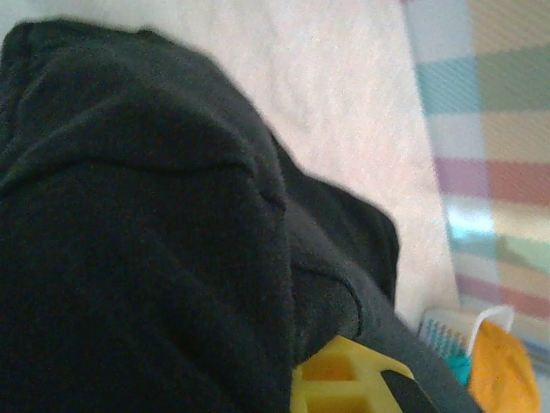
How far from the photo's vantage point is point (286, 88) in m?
0.345

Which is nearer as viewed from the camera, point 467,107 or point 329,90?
point 329,90

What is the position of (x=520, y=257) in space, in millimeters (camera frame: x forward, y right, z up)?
(637, 478, -95)

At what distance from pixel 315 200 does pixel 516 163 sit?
350 millimetres

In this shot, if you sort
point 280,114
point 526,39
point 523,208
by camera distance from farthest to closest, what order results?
point 523,208 → point 526,39 → point 280,114

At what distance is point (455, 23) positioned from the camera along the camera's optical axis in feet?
1.405

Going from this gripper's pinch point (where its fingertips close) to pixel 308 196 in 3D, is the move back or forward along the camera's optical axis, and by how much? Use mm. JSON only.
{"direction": "forward", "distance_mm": 288}

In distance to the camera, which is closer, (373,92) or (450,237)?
(373,92)

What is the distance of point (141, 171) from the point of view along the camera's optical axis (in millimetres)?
77

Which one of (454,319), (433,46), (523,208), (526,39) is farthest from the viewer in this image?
(454,319)

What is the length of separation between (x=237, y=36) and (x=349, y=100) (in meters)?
0.171

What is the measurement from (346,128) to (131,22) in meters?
0.266

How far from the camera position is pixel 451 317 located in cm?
64.4

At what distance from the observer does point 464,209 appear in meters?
0.637

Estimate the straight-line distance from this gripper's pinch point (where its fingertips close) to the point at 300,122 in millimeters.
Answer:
302

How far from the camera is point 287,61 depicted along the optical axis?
1.113 feet

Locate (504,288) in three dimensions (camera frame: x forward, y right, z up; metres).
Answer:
(0.726, 0.511, -0.176)

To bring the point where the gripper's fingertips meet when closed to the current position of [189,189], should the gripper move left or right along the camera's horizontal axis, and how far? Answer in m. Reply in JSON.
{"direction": "left", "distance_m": 0.019}

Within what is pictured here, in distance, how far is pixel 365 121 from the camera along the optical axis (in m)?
0.441

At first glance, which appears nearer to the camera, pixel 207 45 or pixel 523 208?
pixel 207 45

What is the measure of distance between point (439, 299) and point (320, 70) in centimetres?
59.2

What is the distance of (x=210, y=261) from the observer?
0.227 feet

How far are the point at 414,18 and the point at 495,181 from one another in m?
0.294

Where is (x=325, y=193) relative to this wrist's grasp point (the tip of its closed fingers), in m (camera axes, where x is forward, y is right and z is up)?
(0.310, 0.065, 0.052)

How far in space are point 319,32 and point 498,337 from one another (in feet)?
1.988

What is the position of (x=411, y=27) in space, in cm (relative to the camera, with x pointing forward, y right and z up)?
(46.6, 19.7, 25.0)

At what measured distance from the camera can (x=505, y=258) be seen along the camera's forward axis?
661 millimetres
